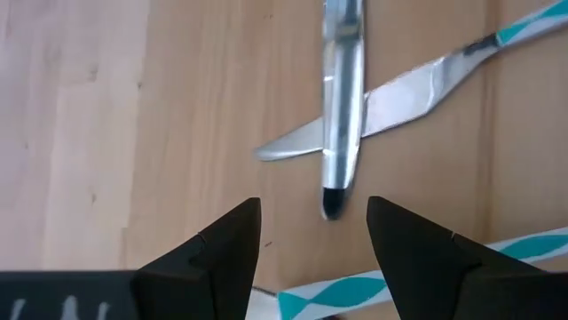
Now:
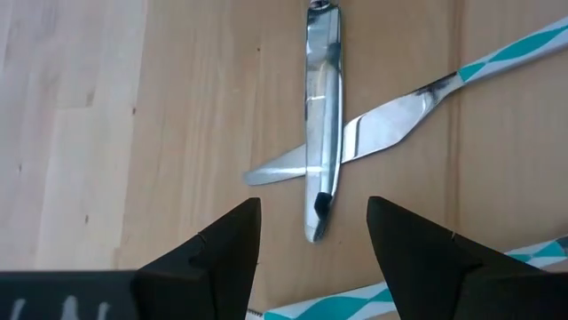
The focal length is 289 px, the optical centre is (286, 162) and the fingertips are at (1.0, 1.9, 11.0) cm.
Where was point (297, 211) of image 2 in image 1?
[311, 188]
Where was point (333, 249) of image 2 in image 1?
[349, 227]
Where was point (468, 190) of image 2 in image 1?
[502, 166]
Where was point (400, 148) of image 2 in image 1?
[428, 120]
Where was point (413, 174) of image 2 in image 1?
[440, 148]
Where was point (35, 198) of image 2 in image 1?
[40, 178]
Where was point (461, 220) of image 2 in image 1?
[494, 199]
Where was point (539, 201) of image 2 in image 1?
out of view
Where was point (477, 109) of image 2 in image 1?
[518, 74]
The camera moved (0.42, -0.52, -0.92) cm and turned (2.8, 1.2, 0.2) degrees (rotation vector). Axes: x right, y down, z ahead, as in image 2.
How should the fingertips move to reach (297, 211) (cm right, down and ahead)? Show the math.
In image 1: (311, 188)
Lens distortion: small
With the camera's turn undone = (311, 188) rotated by (-2.8, -1.2, -0.2) degrees = (305, 202)
Parallax in y = 202 - 211 = -9 px, too small to triangulate
Depth ≈ 14.3 cm
Right of the camera = (x - centre x) * depth / focal length = (297 - 286) * 14.3 / 289 = 0.5 cm
Down from the camera = (y - centre y) * depth / focal length = (211 - 162) * 14.3 / 289 = 2.4 cm
From the fingertips = (right, down, depth) - fingertips = (0.5, 2.4, 14.3) - (1.0, 1.9, 11.0) = (-0.5, 0.5, 3.3) cm
Would closing now pinch that exact spot? no
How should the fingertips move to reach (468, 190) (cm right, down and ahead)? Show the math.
In image 1: (502, 166)
Lens distortion: small
With the camera's turn undone = (502, 166) rotated by (-2.8, -1.2, -0.2) degrees = (493, 179)
Parallax in x = 493 - 468 = 25 px
Pixels from centre = 493 - 286 = 207 px
Depth = (focal length * move right - pixels from centre * move ahead) / parallax = (289 * 0.42 - 207 * (-0.92)) / 25 = (121.38 - (-190.44)) / 25 = 311.82 / 25 = 12.5 cm
Right of the camera = (x - centre x) * depth / focal length = (468 - 286) * 12.5 / 289 = 7.9 cm
Down from the camera = (y - centre y) * depth / focal length = (190 - 162) * 12.5 / 289 = 1.2 cm
From the fingertips = (right, down, depth) - fingertips = (7.9, 1.2, 12.5) - (1.0, 1.9, 11.0) = (6.9, -0.7, 1.5) cm
Would closing now pinch that exact spot? no
